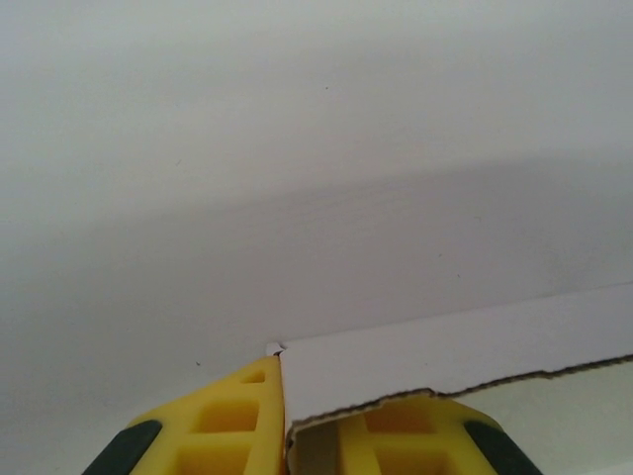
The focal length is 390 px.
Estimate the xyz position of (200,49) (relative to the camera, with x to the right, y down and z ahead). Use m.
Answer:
(-0.063, -0.104, 0.215)

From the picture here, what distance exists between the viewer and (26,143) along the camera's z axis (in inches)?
7.54

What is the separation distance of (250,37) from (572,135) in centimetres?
19.8

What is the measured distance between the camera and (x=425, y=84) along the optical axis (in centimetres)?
22.6

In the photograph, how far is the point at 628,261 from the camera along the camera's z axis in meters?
0.214

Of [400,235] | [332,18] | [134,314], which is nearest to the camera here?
[134,314]

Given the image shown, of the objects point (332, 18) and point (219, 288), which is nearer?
point (219, 288)

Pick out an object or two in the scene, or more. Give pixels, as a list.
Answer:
- box wall (466, 346)

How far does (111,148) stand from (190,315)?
0.309ft

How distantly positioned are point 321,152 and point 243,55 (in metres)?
0.072

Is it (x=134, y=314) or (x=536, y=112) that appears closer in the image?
(x=134, y=314)

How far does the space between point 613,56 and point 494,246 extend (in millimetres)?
158

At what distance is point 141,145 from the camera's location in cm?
19.8

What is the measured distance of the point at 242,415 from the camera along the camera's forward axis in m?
0.072

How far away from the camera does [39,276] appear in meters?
0.178

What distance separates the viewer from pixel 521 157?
22.1 centimetres

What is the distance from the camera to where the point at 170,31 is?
0.707ft

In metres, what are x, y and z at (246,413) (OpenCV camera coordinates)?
(-0.012, 0.033, 0.072)
